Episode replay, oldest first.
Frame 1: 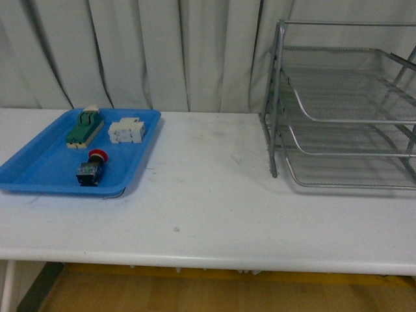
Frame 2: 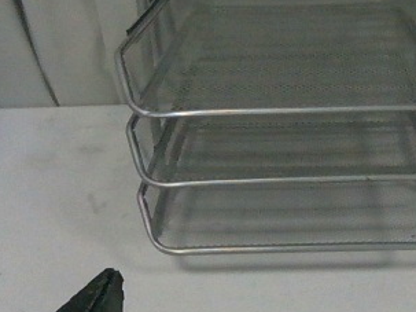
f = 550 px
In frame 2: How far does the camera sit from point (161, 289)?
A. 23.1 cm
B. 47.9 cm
B.

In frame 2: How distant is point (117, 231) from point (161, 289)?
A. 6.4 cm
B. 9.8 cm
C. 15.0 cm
B.

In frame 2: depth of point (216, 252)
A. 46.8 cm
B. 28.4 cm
A.

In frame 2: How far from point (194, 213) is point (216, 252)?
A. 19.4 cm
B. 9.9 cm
B.

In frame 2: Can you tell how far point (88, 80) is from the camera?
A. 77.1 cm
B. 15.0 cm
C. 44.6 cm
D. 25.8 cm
A.

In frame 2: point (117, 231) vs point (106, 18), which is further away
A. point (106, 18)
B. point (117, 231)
A.

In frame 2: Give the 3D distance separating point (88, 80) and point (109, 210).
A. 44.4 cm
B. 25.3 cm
B.

